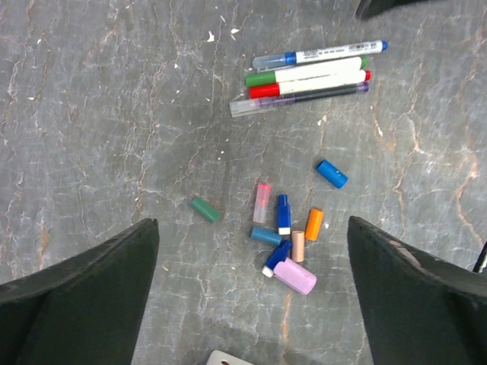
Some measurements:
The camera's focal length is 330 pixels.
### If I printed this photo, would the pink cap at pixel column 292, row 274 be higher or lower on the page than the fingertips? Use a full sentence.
The pink cap at pixel column 292, row 274 is lower in the photo.

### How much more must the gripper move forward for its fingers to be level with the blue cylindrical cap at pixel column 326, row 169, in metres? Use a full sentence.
Counting only the direction the gripper points, the blue cylindrical cap at pixel column 326, row 169 is ahead of the jaw tips by 0.137 metres.

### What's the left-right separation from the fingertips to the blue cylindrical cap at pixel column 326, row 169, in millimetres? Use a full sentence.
The sideways correction needed to align the end effector with the blue cylindrical cap at pixel column 326, row 169 is 72 millimetres right.

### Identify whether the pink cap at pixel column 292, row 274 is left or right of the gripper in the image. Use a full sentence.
From the hand's current position, the pink cap at pixel column 292, row 274 is to the right.

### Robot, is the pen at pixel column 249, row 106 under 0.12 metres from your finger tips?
no

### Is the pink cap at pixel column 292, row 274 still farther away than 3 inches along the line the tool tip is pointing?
no

